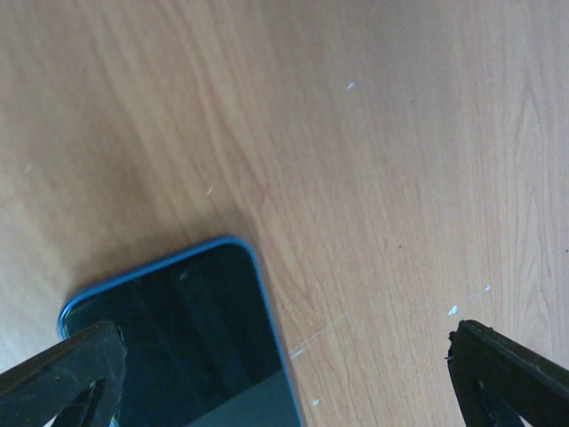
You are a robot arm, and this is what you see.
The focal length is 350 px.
Q1. Camera distance of the surface at x=40, y=165? Measure in centimeters.
A1. about 10.8 centimetres

Q2. The surface at x=398, y=76 — depth? Measure in centimeters.
A2. about 16.4 centimetres

Q3. Where along the depth axis is the phone at x=191, y=342, counting from the camera? Measure in centimeters.
A3. about 13.7 centimetres

Q4. Tell me how far into the scene the surface at x=281, y=168 sits, measured from the camera. Measure in centimeters.
A4. about 14.6 centimetres

Q5. Who is nearer to the camera, the surface at x=220, y=217 or the surface at x=498, y=398?
A5. the surface at x=498, y=398

Q6. What distance is the surface at x=223, y=204 from the camera at? Measure in centimeters.
A6. about 13.8 centimetres

Q7. What depth does the camera see the surface at x=548, y=236 at? Measure in centimeters.
A7. about 25.8 centimetres

